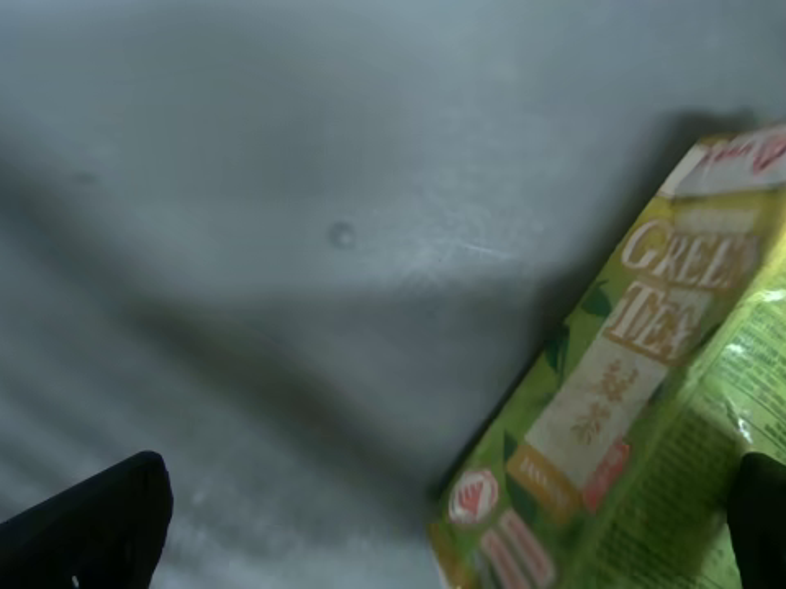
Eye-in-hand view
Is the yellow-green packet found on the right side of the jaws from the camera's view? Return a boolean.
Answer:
True
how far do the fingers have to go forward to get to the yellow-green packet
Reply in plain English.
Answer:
Still 1.3 cm.
